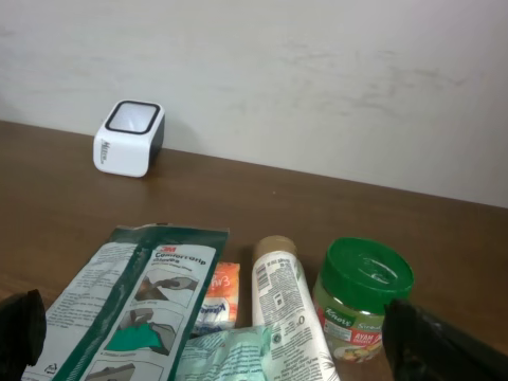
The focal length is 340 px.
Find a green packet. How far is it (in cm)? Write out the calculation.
Location: (223, 355)
Edges: (182, 353), (267, 353)
Span in the image = 267 - 182 = 85 px
Actual span: about 6.0 cm
Distance = focal length * actual span / span in the image = 340 * 6.0 / 85 = 24.0 cm
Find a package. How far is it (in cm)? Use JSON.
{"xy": [120, 316], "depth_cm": 27.1}
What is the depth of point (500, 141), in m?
0.53
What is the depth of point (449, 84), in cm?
50.6
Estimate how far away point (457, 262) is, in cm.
42.2
